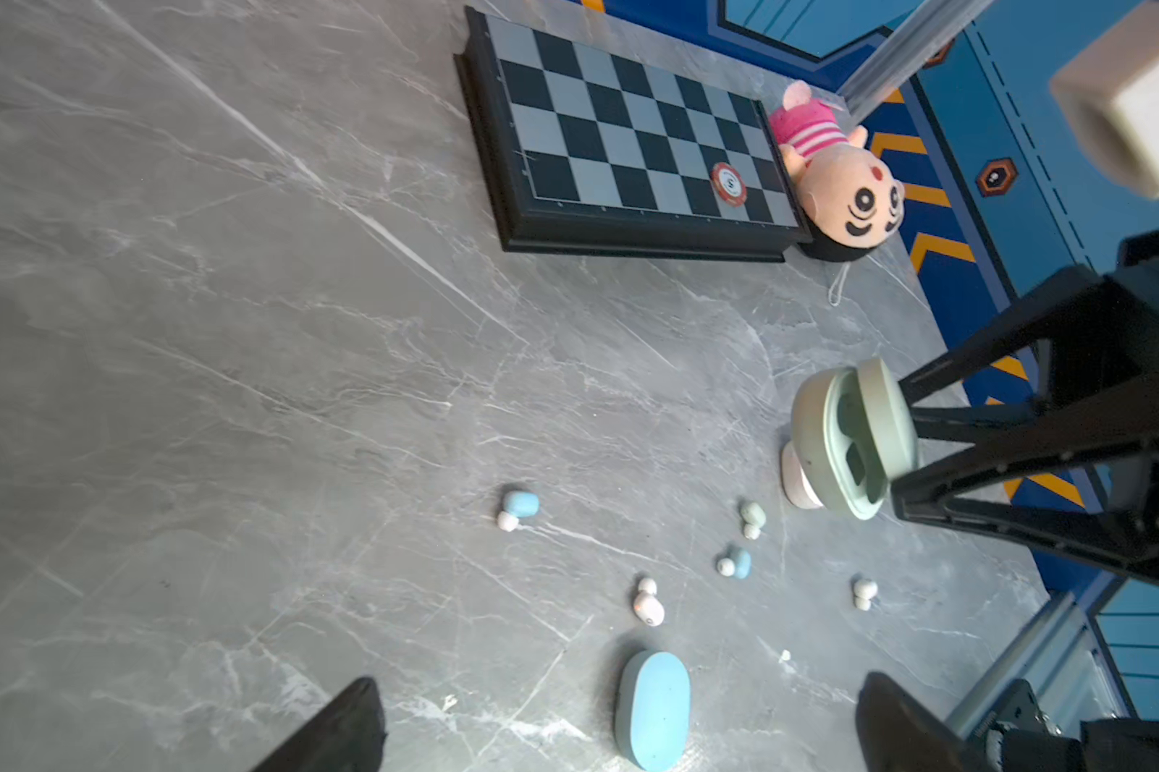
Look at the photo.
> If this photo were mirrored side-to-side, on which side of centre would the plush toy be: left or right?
left
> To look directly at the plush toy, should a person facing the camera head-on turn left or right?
left
